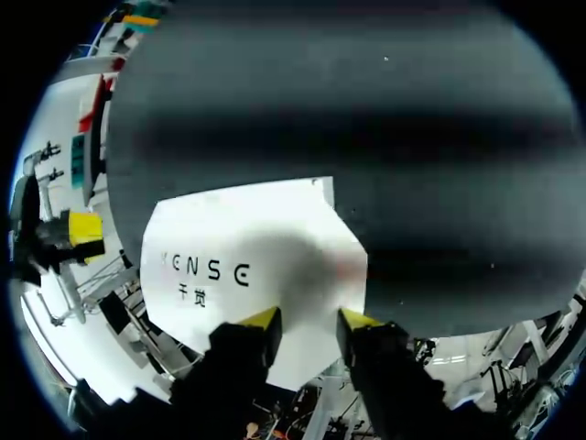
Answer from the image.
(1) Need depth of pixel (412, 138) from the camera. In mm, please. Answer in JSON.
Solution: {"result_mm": 117}
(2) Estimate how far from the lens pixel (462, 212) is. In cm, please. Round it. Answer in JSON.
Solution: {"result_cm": 12}
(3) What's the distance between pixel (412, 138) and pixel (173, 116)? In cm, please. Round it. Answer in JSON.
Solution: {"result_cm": 29}
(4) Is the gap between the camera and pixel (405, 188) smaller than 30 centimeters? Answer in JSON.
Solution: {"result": true}
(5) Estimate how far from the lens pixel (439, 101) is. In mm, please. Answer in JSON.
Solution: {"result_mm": 96}
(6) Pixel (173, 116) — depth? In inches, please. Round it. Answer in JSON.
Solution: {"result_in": 7}
